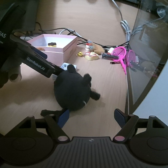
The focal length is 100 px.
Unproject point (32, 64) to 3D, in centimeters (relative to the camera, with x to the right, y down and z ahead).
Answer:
(-8.9, -3.5, 14.7)

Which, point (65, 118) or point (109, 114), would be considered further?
point (109, 114)

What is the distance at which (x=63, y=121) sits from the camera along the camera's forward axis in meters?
0.099

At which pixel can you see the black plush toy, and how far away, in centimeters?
(72, 90), 16.6 centimeters

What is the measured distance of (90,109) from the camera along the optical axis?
0.684ft

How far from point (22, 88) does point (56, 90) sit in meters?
0.128

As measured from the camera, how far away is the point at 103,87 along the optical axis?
0.268 meters

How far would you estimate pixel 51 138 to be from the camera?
0.055m

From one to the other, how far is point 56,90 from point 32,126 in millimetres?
113

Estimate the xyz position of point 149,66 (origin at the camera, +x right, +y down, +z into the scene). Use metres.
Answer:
(0.122, -0.034, 0.151)

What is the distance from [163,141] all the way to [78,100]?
5.72 inches

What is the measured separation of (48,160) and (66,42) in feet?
1.564

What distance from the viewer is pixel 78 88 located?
0.166 m

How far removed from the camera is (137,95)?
0.549 ft

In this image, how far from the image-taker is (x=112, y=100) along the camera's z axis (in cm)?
23.6

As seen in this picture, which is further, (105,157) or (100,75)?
(100,75)

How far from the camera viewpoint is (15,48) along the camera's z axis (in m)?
0.124
